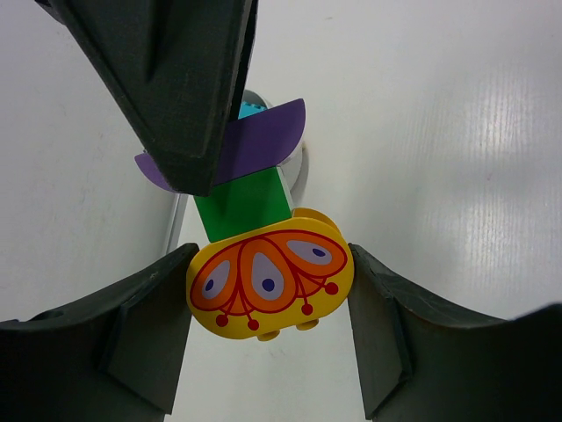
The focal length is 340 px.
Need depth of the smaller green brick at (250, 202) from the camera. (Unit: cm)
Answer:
Somewhere near 11.9cm.
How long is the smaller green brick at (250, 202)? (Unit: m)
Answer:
Around 0.032m long.
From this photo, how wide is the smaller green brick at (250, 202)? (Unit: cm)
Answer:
Probably around 1.8cm.
